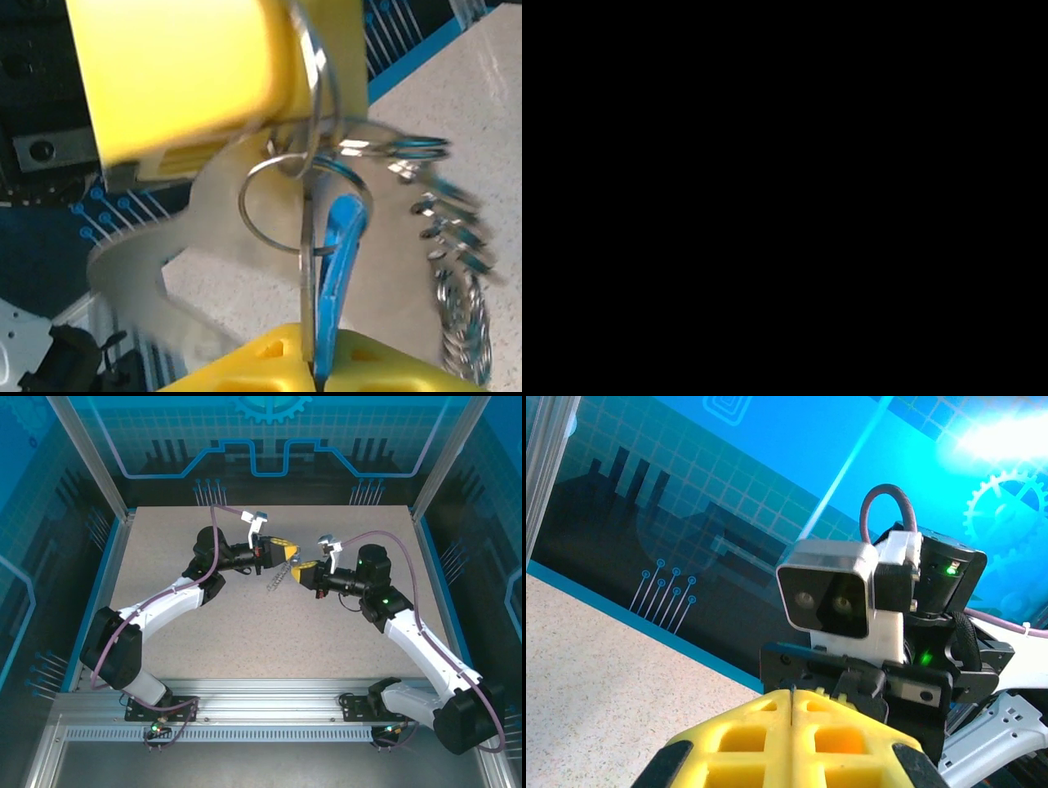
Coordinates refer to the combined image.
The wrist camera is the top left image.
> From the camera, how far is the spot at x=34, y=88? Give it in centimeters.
approx. 12.5 centimeters
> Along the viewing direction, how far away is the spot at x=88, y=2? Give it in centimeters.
approx. 7.0 centimeters
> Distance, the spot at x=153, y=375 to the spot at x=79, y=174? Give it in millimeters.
approx. 498 millimeters
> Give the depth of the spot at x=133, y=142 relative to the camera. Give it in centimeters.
approx. 7.6 centimeters
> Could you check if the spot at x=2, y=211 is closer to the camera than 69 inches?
yes
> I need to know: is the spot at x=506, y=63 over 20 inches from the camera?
yes
